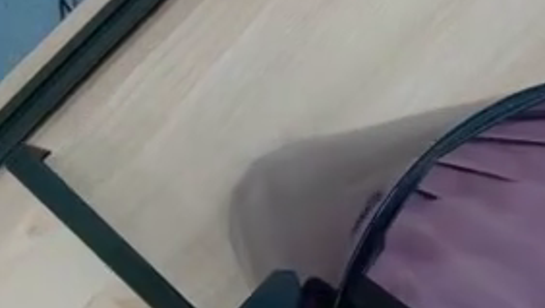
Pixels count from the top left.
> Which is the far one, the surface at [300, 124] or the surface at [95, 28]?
The surface at [95, 28].
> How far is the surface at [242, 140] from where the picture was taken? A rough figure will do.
About 26 centimeters.
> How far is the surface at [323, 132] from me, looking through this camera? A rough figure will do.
About 26 centimeters.
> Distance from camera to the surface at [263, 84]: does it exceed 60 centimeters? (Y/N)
N.
